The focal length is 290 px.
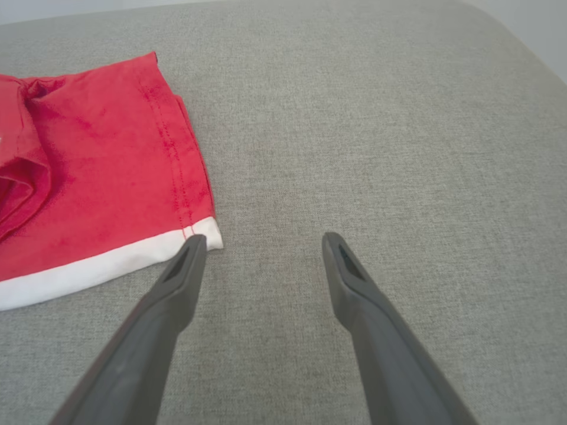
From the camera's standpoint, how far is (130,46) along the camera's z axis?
10.30 inches

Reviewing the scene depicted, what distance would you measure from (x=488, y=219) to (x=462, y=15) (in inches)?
10.68

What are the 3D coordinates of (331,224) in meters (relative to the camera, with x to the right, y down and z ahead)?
(0.027, 0.006, 0.162)

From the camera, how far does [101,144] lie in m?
0.182

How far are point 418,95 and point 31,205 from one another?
26.7 cm

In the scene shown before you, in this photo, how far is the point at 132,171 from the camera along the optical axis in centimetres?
17.3

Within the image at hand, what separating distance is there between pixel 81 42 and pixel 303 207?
0.276 metres

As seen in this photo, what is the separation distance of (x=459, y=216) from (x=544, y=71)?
0.205 meters

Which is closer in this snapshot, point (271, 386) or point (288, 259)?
point (271, 386)

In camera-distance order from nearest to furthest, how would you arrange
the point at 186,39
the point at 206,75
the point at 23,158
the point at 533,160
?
the point at 23,158
the point at 533,160
the point at 206,75
the point at 186,39

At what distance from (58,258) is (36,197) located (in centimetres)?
4.0

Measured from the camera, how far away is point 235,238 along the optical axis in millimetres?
157

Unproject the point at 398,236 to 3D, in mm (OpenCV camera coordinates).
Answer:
(63, 13, 160)

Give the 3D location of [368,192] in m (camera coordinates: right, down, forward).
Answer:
(0.051, -0.012, 0.174)

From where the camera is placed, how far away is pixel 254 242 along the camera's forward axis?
156mm

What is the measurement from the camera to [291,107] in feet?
0.699

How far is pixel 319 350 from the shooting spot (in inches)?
5.11

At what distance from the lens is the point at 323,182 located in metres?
0.177

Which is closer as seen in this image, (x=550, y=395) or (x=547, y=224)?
(x=550, y=395)

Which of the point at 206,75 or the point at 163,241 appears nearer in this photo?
the point at 163,241

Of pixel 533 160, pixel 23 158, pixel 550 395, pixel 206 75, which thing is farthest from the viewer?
pixel 206 75

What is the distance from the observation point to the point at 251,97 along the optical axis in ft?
0.717

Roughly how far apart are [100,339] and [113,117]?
0.454 feet
